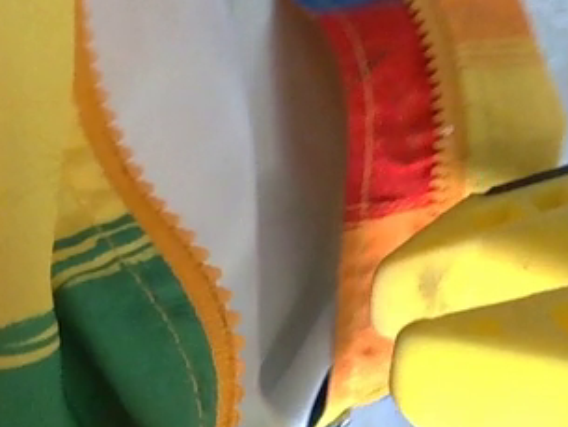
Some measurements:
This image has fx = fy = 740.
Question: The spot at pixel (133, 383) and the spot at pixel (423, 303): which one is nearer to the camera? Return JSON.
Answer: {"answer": "spot at pixel (133, 383)"}

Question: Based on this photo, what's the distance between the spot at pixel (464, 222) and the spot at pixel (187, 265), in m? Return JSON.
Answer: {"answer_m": 0.079}

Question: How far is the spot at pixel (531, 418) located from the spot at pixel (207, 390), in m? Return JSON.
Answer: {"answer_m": 0.048}

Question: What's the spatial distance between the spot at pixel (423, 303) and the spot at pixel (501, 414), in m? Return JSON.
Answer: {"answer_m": 0.045}

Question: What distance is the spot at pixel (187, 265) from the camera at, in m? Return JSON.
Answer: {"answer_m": 0.099}

